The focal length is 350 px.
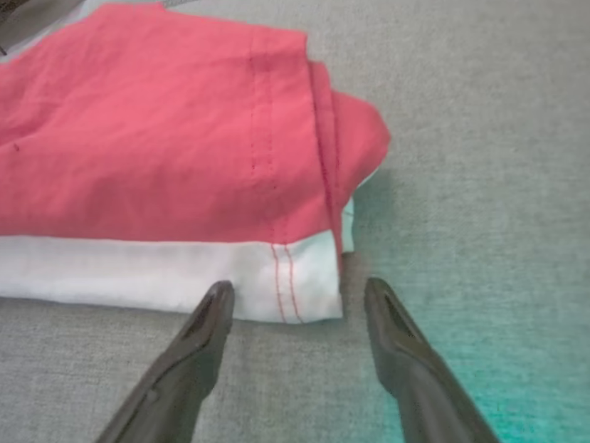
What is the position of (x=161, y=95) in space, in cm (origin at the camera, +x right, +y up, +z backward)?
(-4.5, 4.2, -12.2)

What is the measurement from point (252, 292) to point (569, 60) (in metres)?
0.15

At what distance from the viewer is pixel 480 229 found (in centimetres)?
10.7

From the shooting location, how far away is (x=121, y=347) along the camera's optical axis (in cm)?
11.2

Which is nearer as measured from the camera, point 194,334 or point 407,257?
point 194,334

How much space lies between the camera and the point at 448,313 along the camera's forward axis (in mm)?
95

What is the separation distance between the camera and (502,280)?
97 millimetres

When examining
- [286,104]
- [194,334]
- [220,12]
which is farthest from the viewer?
[220,12]

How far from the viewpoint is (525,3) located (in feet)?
0.58

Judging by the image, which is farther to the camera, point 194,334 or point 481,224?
point 481,224

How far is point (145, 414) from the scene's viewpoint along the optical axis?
63mm

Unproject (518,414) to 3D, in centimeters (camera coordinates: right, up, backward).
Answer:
(5.4, -4.6, -7.9)

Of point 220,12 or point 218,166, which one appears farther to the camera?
point 220,12

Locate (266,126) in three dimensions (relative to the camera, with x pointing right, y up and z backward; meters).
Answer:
(-0.008, 0.027, -0.104)

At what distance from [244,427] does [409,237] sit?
0.244 ft

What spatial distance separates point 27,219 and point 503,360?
150mm

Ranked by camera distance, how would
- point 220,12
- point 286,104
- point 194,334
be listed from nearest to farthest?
point 194,334 → point 286,104 → point 220,12

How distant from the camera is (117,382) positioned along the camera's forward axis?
0.345ft

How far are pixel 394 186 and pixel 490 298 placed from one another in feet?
0.16

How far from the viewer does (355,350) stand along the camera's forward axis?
9.5 centimetres

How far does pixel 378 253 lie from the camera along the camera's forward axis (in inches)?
4.33

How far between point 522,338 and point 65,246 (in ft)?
0.47

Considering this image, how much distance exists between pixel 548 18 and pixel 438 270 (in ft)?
0.47
